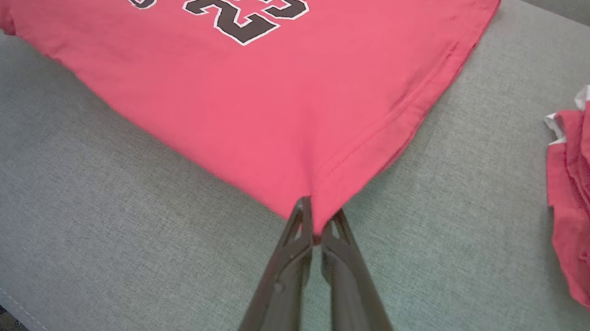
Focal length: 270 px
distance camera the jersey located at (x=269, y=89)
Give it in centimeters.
~19.0cm

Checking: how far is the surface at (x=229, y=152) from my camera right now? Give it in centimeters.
~16.0cm

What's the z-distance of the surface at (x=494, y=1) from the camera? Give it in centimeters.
~25.2cm

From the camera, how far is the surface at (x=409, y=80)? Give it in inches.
~8.0in

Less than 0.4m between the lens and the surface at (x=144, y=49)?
yes

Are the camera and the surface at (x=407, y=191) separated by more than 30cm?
no

